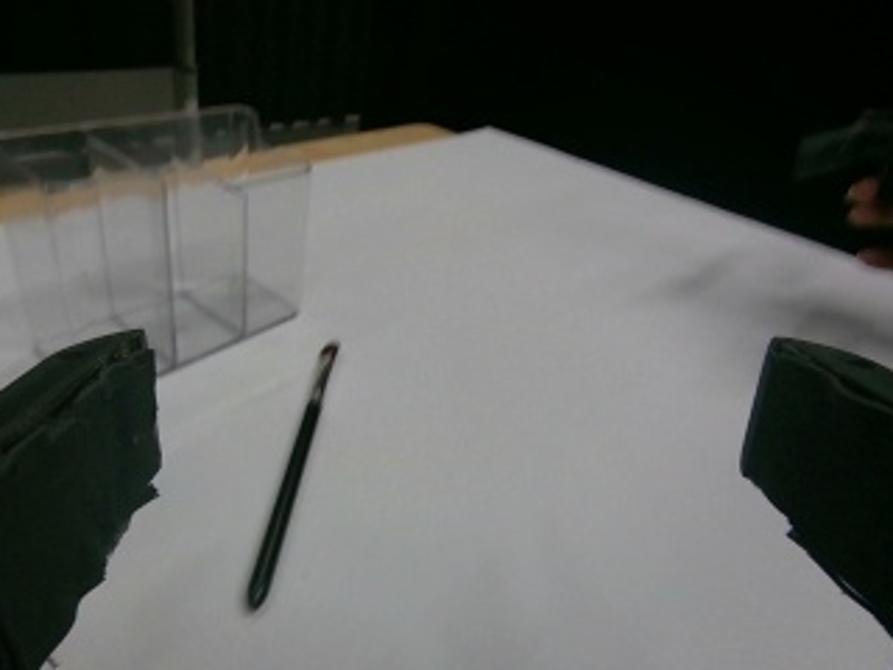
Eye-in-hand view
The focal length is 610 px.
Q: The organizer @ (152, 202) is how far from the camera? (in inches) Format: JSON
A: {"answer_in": 9.5}
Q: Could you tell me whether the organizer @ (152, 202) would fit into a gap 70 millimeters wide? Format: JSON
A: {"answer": false}
